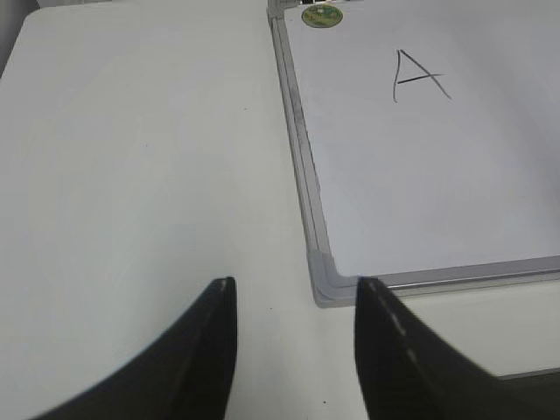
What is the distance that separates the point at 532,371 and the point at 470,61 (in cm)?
35.7

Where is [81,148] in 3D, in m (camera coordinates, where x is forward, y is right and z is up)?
(0.466, -0.213, 0.051)

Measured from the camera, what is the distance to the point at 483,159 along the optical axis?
43.2 cm

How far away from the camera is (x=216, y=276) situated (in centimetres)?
37.3

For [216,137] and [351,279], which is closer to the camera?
[351,279]

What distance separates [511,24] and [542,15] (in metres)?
0.05

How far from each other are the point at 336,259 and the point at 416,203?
98 millimetres

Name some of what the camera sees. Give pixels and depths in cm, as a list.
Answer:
- board [385, 175]: 42.5 cm

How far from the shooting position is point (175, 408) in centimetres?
6.4

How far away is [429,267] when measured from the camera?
14.33 inches

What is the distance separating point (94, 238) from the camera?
400mm

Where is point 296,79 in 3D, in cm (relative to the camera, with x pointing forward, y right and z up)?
(51.5, 1.9, 13.9)

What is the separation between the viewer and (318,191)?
41.6cm

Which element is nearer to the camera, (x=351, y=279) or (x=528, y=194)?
(x=351, y=279)

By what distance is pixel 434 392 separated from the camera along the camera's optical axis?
68mm

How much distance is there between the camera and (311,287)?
14.34 inches

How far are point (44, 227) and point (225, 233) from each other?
0.560ft

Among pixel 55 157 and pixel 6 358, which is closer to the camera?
pixel 6 358
